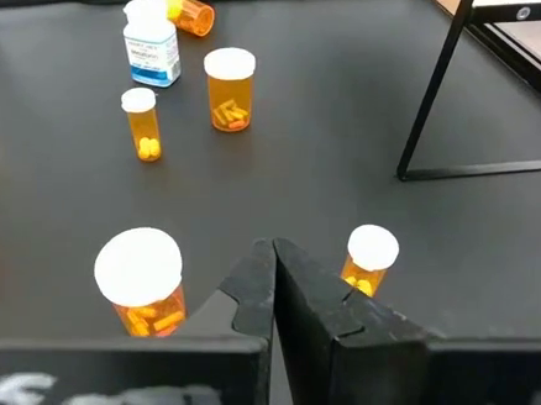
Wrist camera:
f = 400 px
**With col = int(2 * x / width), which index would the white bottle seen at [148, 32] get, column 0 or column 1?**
column 0

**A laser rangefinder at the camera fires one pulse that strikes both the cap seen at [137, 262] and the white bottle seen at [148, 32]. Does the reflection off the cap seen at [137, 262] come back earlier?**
yes

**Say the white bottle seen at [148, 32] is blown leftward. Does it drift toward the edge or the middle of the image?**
the edge

